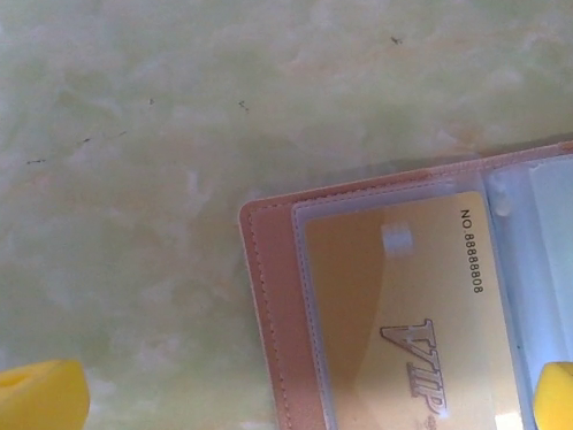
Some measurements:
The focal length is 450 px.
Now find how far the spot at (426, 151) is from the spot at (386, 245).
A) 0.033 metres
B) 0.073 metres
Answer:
A
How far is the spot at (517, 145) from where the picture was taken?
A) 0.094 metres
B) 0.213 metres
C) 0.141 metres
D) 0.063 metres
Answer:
C
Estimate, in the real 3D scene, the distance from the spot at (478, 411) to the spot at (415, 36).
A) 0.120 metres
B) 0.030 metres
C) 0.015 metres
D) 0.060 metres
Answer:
A
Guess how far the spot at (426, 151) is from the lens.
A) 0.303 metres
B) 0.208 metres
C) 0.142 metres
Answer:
C
